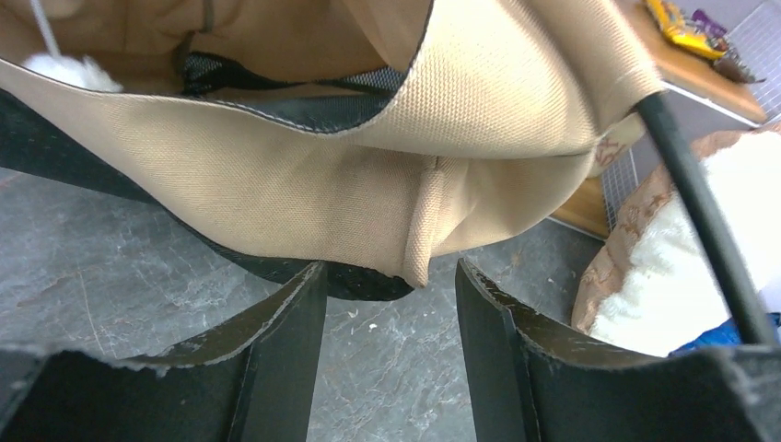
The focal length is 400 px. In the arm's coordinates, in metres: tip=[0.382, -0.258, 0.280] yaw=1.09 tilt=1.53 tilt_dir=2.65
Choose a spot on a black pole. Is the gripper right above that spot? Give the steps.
Black pole: at (757, 333)
Going straight down, the gripper lands at: (392, 271)
Error right in the picture ≈ 0.055 m
Error up in the picture ≈ -0.045 m
Picture right, in the arm's axes = (cos(yaw), sin(yaw)) = (cos(1.09), sin(1.09)) = (0.462, 0.887)
Picture up, in the arm's axes = (-sin(yaw), cos(yaw)) = (-0.887, 0.462)
Move = error right × picture right + error up × picture up = 0.055 × (0.462, 0.887) + (-0.045) × (-0.887, 0.462) = (0.065, 0.028) m
New position = tip + move = (0.382, -0.258) + (0.065, 0.028) = (0.447, -0.230) m
Distance to move = √(0.065² + 0.028²) = 0.071 m
Lined up (within 0.02 m)? 0.071 ≥ 0.02, so no
